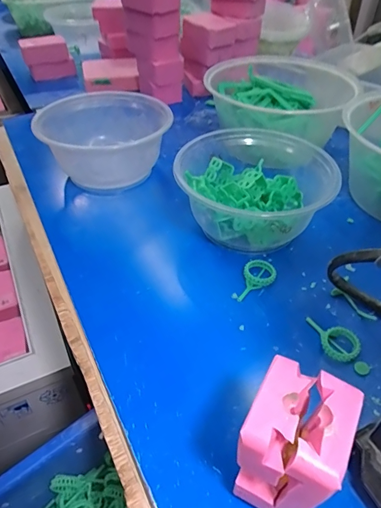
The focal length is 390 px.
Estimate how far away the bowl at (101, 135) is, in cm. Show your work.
Edges: (30, 124), (172, 124)
Actual span ≈ 14.8 cm
Span in the image = 172 - 30 = 142 px
Distance from the camera = focal length × actual span / span in the image = 390 × 14.8 / 142 = 40.6 cm
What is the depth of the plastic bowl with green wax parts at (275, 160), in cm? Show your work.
Edges: (174, 178), (342, 178)
Actual span ≈ 15.0 cm
Span in the image = 342 - 174 = 168 px
Distance from the camera = focal length × actual span / span in the image = 390 × 15.0 / 168 = 34.8 cm
